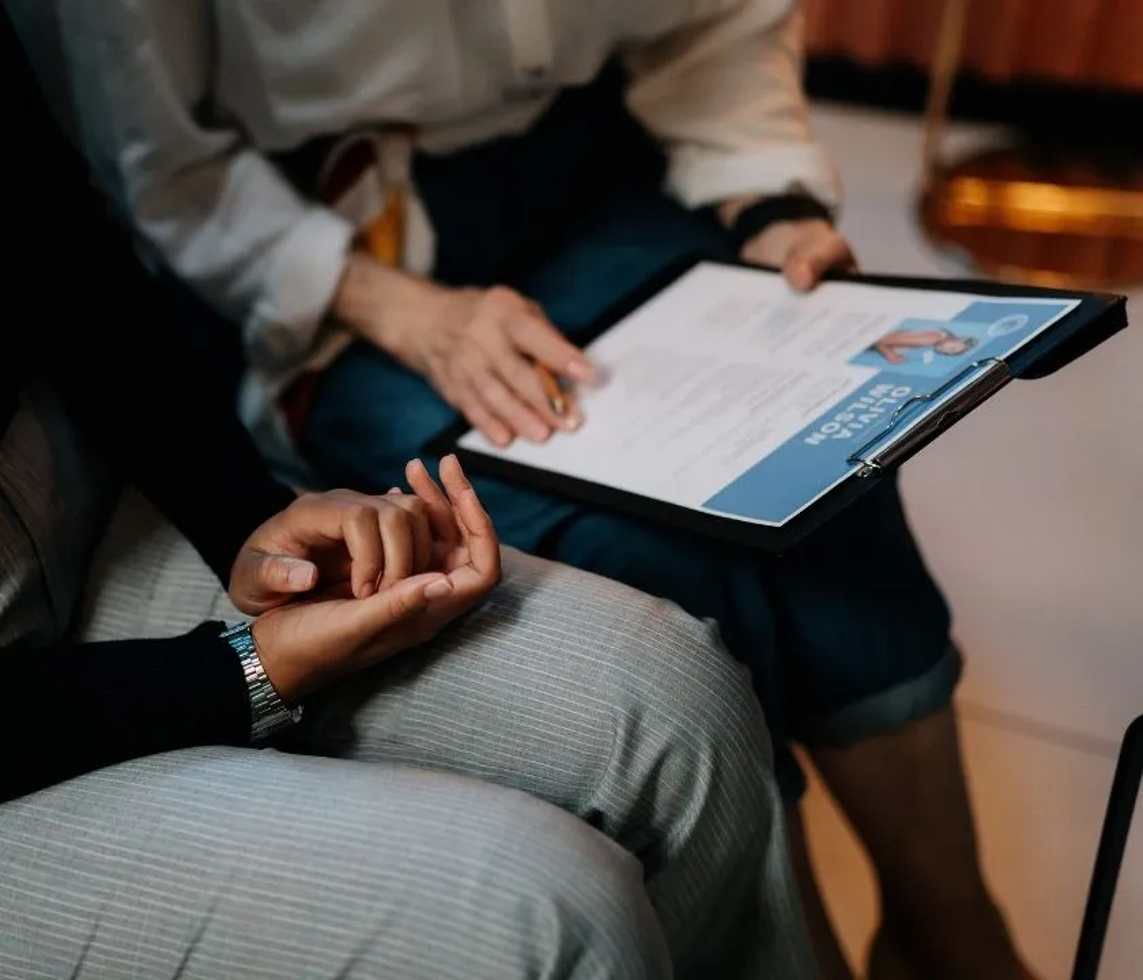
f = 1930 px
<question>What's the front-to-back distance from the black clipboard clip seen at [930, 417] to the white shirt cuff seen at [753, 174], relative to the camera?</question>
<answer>31 cm</answer>
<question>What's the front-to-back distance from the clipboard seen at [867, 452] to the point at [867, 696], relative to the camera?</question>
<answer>16 cm</answer>
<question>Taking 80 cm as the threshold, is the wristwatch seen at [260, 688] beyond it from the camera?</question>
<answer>yes</answer>
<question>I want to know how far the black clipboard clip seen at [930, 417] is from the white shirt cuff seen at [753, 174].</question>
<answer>36 cm</answer>
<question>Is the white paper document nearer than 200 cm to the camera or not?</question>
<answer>yes</answer>
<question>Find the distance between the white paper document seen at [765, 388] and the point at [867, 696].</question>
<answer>20 cm</answer>
